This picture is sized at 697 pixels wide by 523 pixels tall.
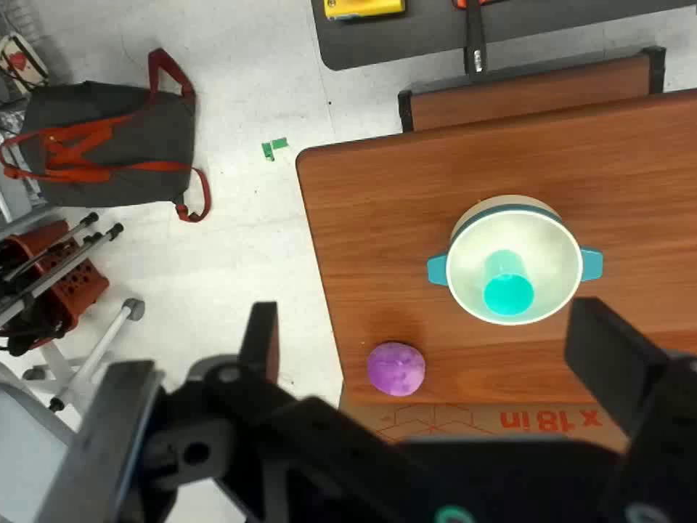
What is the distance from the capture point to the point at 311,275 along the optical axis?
1.53m

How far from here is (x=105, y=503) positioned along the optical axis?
0.08 m

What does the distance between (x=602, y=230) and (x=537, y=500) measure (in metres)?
0.53

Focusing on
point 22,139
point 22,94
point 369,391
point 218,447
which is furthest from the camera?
point 22,94

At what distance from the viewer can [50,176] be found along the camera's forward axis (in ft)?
3.95

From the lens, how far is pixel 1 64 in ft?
4.22

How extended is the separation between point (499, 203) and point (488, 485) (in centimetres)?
48.0

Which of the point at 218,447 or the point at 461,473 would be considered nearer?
the point at 461,473

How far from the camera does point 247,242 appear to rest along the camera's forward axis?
152.0cm

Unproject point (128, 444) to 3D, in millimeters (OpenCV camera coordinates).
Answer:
(-38, 32, 91)

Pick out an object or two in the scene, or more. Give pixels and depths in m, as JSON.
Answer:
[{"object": "bench", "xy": [373, 219], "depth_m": 0.597}]

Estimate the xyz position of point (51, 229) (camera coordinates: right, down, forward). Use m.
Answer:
(-0.859, -0.091, 1.512)

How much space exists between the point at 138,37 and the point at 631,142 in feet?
3.97

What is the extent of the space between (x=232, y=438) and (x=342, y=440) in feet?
0.10

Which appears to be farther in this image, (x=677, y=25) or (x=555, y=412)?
(x=677, y=25)

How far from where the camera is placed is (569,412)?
0.66 metres

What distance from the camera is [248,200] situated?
4.782 feet

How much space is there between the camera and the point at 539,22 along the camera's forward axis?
612 mm
